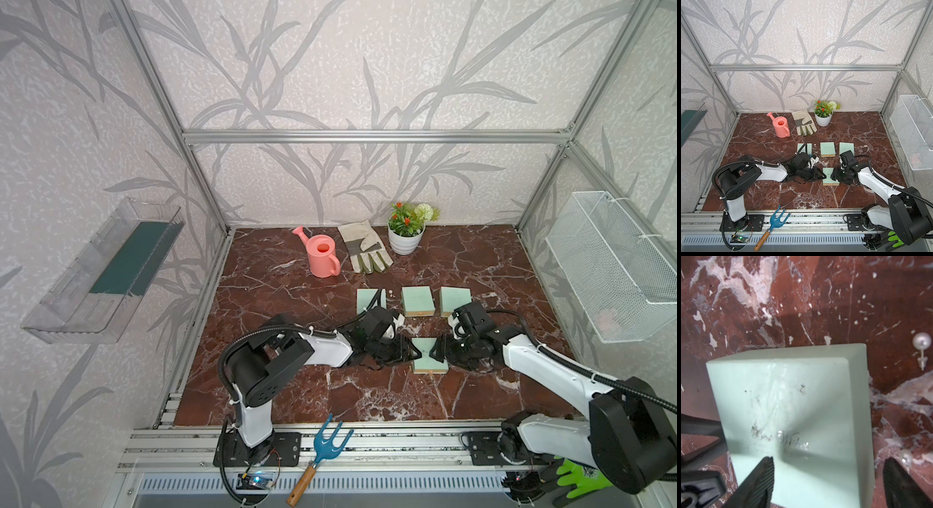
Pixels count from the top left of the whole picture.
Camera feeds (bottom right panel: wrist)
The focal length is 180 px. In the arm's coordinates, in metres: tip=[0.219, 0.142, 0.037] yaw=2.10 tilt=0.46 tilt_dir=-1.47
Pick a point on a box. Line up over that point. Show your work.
Box: pixel (798, 412)
Where the gripper would land: (828, 464)
Gap right in the image ≈ -0.013 m
Gap up in the image ≈ 0.029 m
Image right, in the arm's axes = (cos(yaw), sin(yaw)) = (cos(2.10), sin(2.10)) = (-0.505, 0.863)
Image up, in the arm's axes = (-sin(yaw), cos(yaw)) = (-0.863, -0.505)
Move = gap right * image right + gap up * image up = -0.013 * (-0.505, 0.863) + 0.029 * (-0.863, -0.505) = (-0.018, -0.026) m
Goal = tip + move = (0.219, 0.142) + (-0.018, -0.026) = (0.201, 0.116) m
Length of the move = sqrt((-0.018)^2 + (-0.026)^2) = 0.032 m
Already lined up (within 0.02 m)? 0.032 >= 0.02, so no
